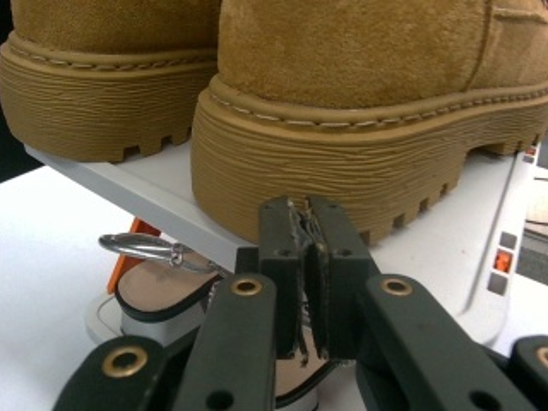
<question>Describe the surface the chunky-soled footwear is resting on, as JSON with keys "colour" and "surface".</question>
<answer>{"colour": "white", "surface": "flat shelf or rack panel"}</answer>
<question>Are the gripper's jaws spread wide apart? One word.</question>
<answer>No</answer>
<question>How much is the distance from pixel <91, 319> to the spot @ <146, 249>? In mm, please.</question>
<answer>Around 106mm.</answer>
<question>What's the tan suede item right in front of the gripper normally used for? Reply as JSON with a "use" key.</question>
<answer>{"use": "worn on the foot as footwear"}</answer>
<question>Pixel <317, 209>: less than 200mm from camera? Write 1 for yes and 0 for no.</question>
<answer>1</answer>
